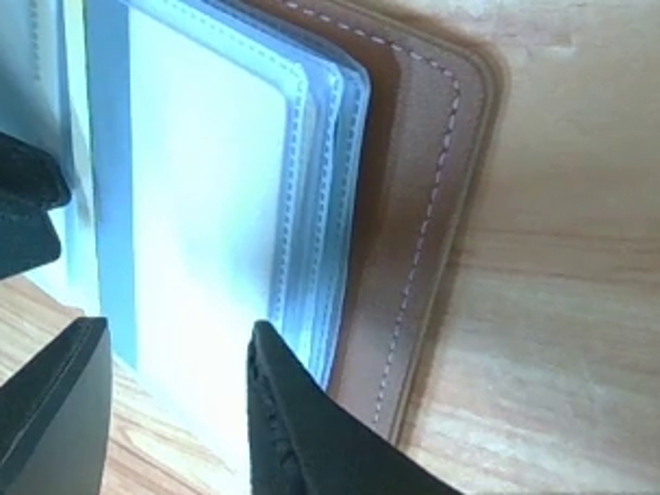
Ranking the surface at (359, 176) and the surface at (339, 461) by distance from the camera, which comes out farther? -> the surface at (359, 176)
Guess how far the surface at (541, 450) is from the lens. -> 14.8 cm
What's the range from the camera to the surface at (352, 51)? -> 13.1 cm
is the surface at (472, 220) behind the surface at (285, 480) depth-wise
Return a boolean. -> true
Could you work out the distance between the surface at (339, 461) and the surface at (359, 176)? -> 5.8 cm
dist the surface at (285, 480) to the surface at (274, 337)? -> 4.6 cm
Is distance camera to the surface at (274, 337) smaller than 17 cm? Return a boolean. -> true
